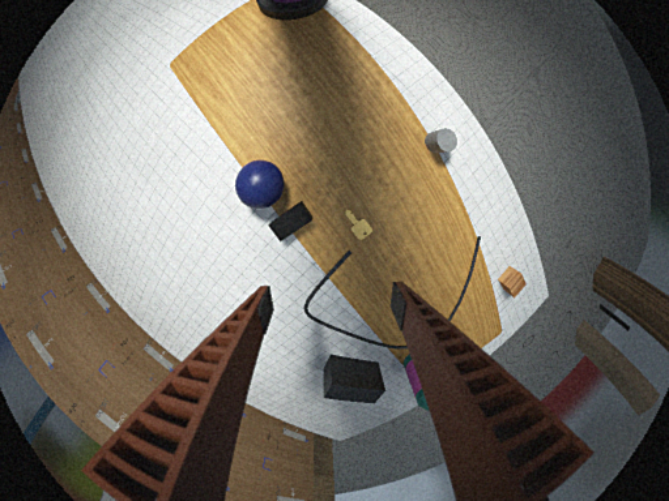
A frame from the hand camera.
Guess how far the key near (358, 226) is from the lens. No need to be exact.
26 centimetres
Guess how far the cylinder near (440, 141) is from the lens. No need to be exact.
20 centimetres
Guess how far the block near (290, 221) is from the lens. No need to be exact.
23 centimetres
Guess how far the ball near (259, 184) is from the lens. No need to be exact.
19 centimetres
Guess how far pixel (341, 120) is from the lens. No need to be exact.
22 centimetres
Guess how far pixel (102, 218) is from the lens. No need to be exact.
23 centimetres
